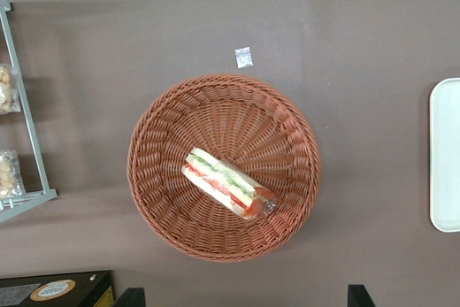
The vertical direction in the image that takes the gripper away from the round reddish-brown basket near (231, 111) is down.
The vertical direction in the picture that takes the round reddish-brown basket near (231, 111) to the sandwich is down.
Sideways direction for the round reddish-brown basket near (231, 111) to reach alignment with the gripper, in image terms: right.
